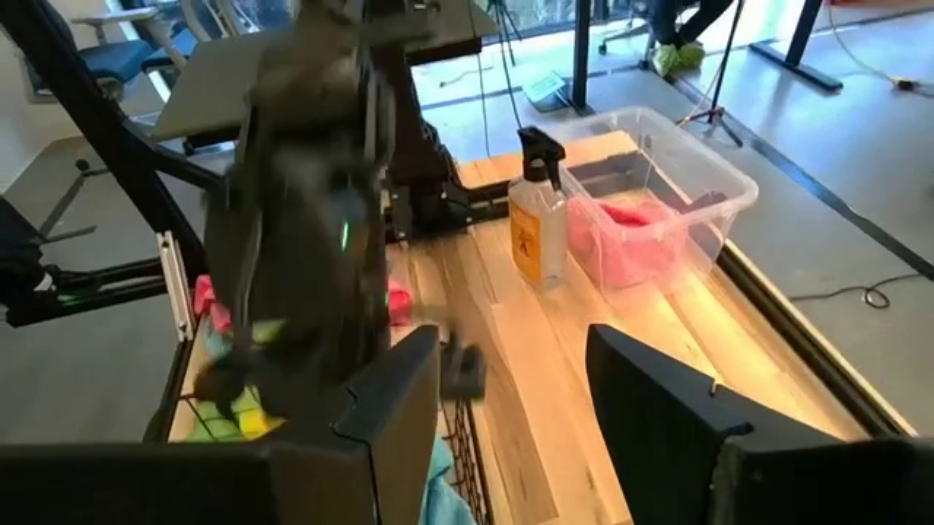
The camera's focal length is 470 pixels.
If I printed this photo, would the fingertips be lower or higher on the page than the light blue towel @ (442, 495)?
higher
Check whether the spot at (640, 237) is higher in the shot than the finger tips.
yes
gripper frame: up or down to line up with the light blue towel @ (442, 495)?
down
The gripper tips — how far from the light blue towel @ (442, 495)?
36.3 cm
